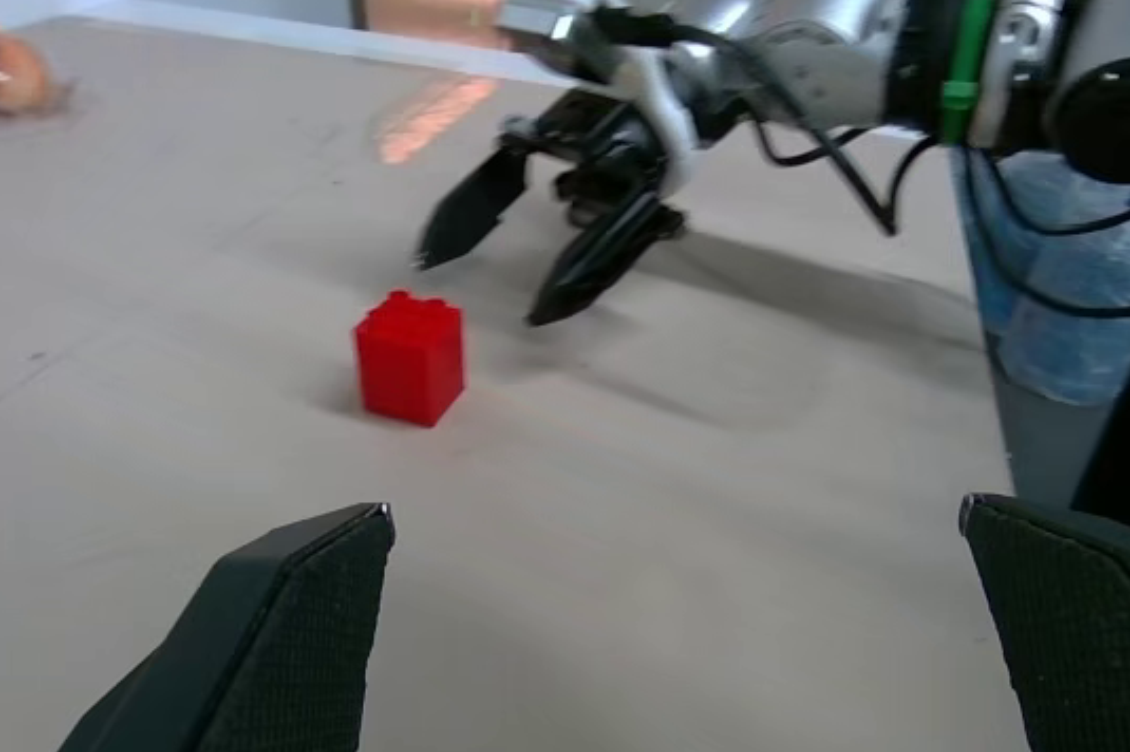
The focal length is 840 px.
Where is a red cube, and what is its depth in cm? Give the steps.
Location: (410, 355)
Endpoints: (406, 292), (413, 422)
Size in the image = sqrt((413 - 406)^2 + (422 - 292)^2) = 130 px
Physical size ≈ 5.1 cm
Depth = focal length * physical size / size in the image = 840 * 5.1 / 130 = 33.0 cm
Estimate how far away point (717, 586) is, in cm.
27.5
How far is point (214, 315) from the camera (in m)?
0.38
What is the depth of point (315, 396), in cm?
34.0
